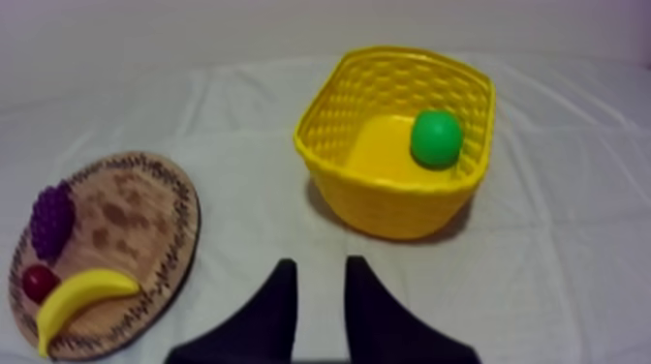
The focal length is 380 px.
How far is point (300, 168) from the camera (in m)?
0.455
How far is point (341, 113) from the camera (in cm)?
43.8
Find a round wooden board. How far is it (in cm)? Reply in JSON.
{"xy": [126, 208], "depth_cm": 43.1}
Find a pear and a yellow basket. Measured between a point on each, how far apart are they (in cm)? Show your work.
Pear: at (437, 138), depth: about 40.8 cm
Yellow basket: at (387, 208), depth: about 32.6 cm
Offset across the image: about 9.9 cm
Depth offset = 40.8 - 32.6 = 8.2 cm
Straight-line distance = sqrt(offset across the image^2 + depth offset^2) = sqrt(9.9^2 + 8.2^2) = 12.9 cm
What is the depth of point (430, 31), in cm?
58.3
